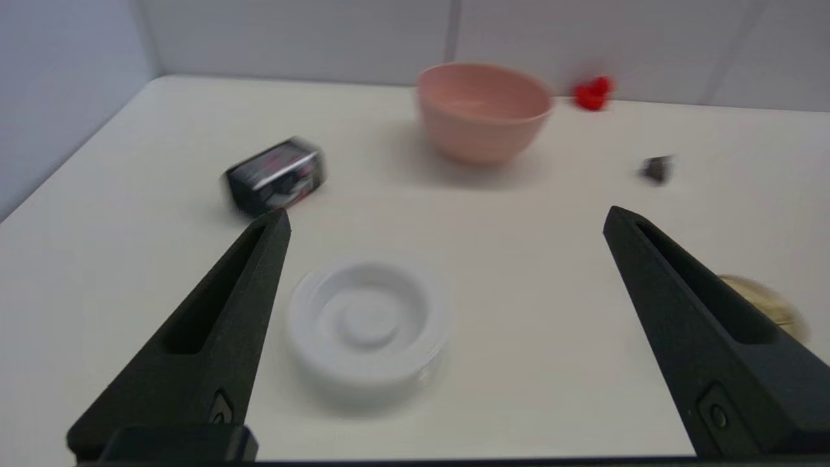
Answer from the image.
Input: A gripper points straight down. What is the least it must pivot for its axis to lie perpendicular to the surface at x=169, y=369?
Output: 9 degrees
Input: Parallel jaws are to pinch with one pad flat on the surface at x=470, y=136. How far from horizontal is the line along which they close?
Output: 19 degrees
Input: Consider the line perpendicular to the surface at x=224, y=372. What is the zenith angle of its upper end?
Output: 86 degrees
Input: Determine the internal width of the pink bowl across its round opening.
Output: 13.9 cm
